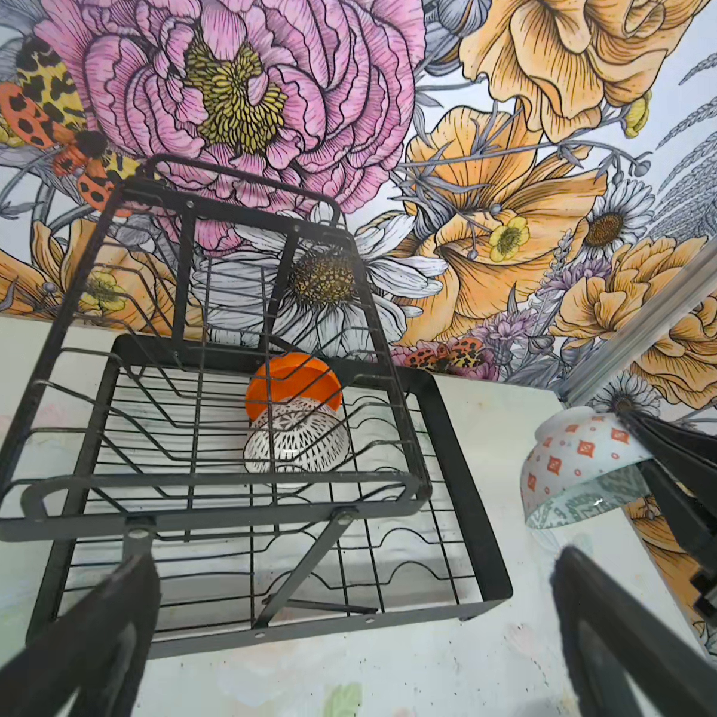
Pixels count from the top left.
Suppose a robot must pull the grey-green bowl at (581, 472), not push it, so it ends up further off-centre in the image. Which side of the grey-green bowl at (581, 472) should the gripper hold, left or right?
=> right
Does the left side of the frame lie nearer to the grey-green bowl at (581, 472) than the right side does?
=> no
